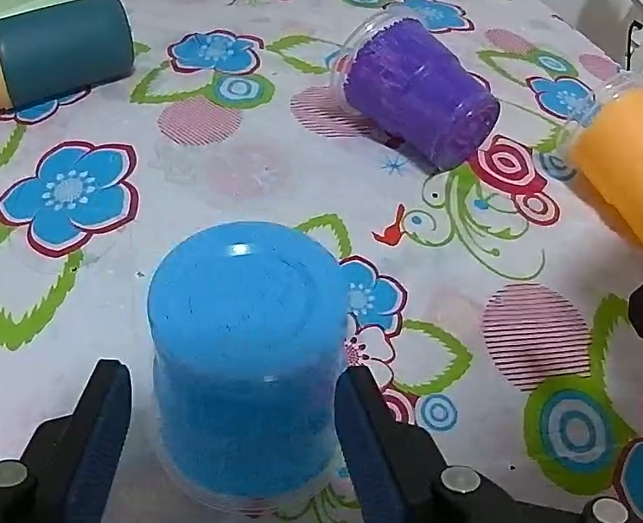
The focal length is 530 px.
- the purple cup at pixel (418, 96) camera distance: 27 cm
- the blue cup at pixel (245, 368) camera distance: 12 cm
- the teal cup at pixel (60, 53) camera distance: 31 cm
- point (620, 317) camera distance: 24 cm
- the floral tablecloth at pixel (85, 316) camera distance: 22 cm
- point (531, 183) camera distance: 30 cm
